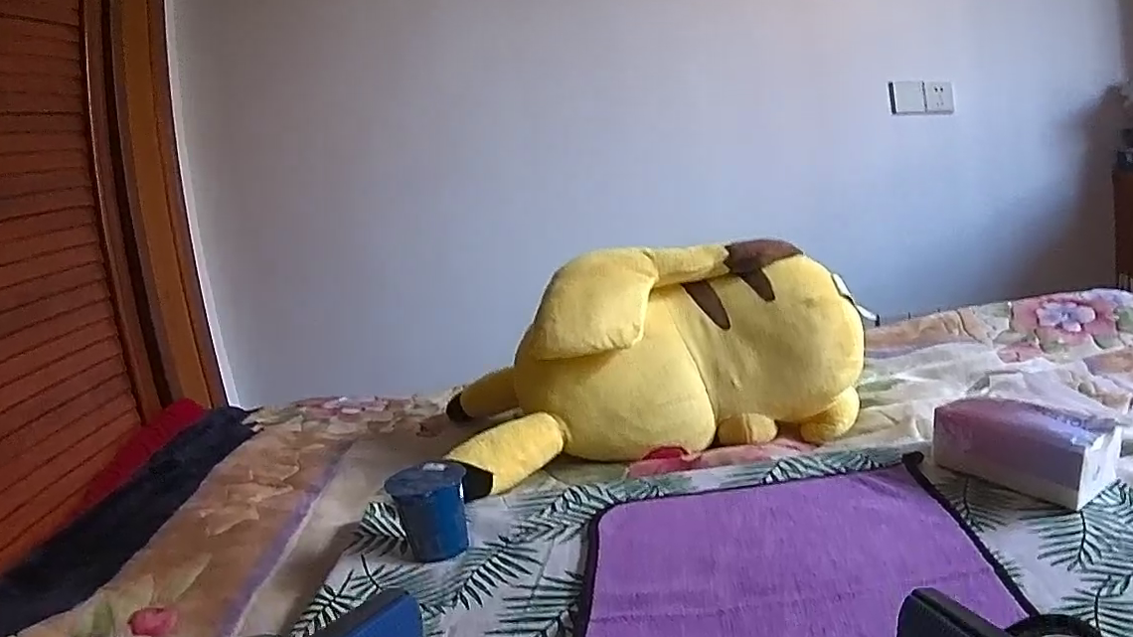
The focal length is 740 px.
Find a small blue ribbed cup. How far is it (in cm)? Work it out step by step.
Position in the image: (430, 512)
Endpoints: (420, 465), (446, 560)
Apparent size = sqrt((446 - 420)**2 + (560 - 465)**2) = 98 px
True size ~ 7.8 cm
Distance = focal length * true size / apparent size = 740 * 7.8 / 98 = 58.9 cm
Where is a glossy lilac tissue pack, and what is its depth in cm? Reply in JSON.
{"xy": [1027, 447], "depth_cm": 53.7}
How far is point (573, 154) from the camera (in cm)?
161.3
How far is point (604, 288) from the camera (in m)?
0.721
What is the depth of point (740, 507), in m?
0.585
